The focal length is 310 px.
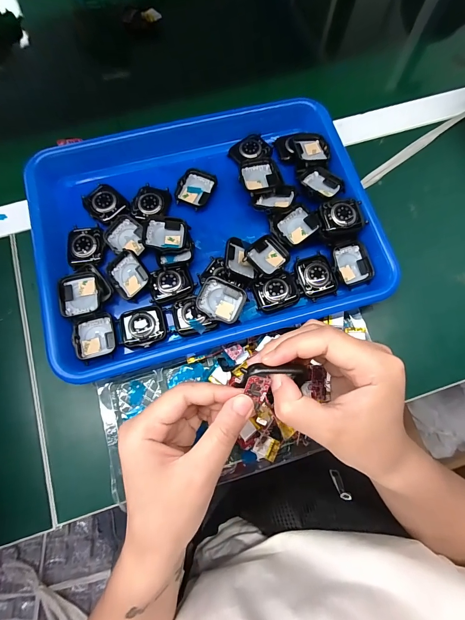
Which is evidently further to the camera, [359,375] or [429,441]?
[429,441]

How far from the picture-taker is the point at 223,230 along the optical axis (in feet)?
1.069

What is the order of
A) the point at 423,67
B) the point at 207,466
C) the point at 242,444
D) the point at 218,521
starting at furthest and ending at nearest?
the point at 423,67
the point at 218,521
the point at 242,444
the point at 207,466

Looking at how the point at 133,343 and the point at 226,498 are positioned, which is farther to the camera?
the point at 226,498

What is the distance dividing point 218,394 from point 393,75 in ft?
3.573

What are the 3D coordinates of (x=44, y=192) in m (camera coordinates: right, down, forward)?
(-0.193, -0.121, 0.319)

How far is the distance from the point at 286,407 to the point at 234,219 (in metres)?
0.213

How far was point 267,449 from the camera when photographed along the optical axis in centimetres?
27.1

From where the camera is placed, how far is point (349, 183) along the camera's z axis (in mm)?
325

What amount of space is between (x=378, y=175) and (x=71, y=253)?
0.354m

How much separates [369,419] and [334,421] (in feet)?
0.068

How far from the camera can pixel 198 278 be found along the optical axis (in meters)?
0.307

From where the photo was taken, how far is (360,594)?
225 millimetres

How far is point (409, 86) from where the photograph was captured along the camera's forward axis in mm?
879

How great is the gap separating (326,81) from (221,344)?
1.938 m

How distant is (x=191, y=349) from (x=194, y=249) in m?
0.103

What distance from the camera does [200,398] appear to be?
0.199 metres

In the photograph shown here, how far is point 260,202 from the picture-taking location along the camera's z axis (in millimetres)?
323

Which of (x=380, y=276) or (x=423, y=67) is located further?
(x=423, y=67)

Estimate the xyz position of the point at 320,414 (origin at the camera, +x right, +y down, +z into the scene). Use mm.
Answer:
(53, 62, 185)

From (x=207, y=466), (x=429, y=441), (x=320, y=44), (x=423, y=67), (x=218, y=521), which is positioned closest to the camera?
(x=207, y=466)

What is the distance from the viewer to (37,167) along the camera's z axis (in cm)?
31.7

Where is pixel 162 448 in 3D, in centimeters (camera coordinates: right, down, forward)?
(-4.2, 8.4, 18.8)
